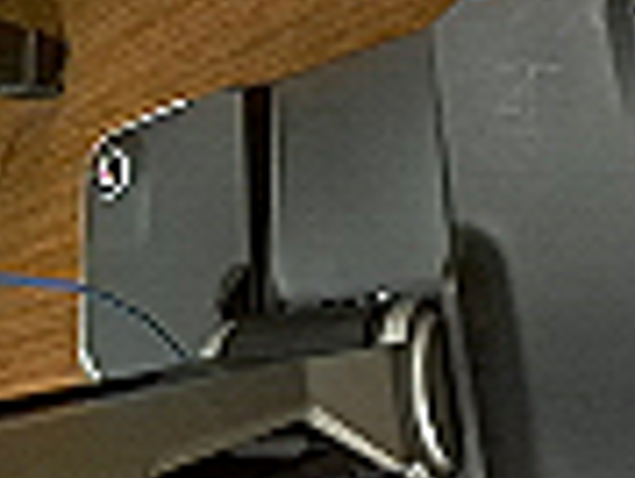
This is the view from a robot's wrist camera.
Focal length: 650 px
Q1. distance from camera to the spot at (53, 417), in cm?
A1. roughly 20.3cm

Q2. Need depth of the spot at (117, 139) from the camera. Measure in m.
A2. roughly 0.692m

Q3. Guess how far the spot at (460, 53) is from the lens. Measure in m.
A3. roughly 0.502m

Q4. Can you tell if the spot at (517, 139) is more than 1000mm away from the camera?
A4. no

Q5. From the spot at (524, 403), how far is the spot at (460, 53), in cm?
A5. roughly 26.3cm

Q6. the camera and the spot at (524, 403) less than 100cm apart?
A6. yes

